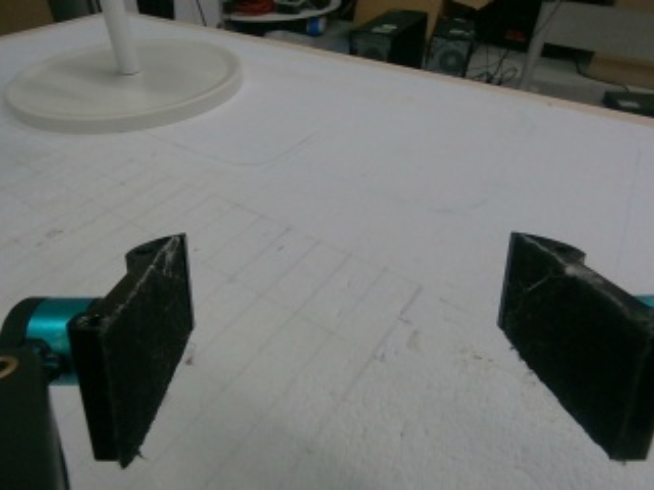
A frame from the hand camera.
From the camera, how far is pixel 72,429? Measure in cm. 15.3 centimetres
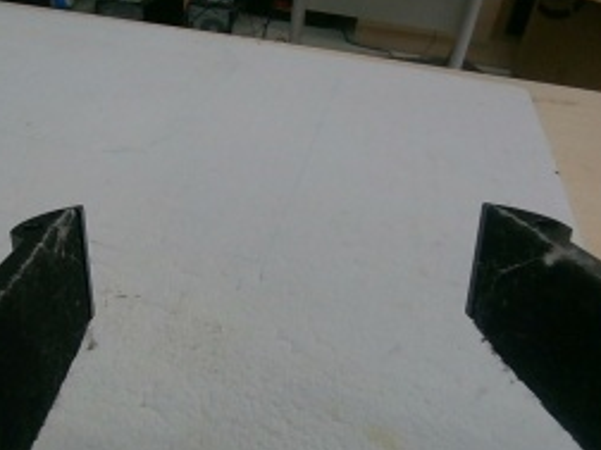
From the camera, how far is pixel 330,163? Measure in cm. 26.1 centimetres
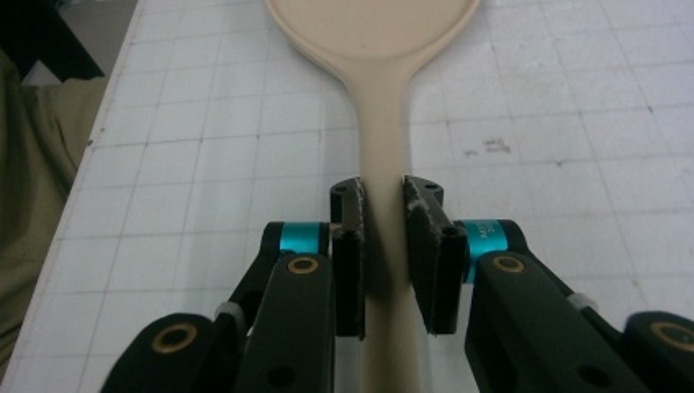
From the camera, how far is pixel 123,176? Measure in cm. 13.8 centimetres
